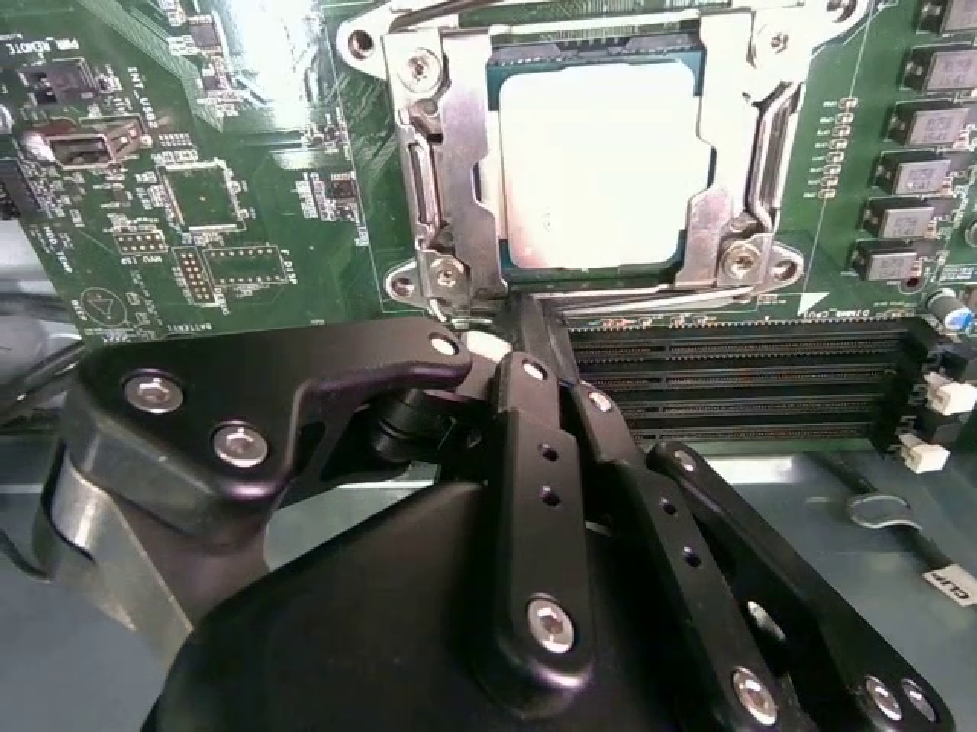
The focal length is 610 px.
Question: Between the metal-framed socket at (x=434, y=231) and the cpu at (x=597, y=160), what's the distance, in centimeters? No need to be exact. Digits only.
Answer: 4

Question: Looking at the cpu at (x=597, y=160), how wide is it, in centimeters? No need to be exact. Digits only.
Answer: 4

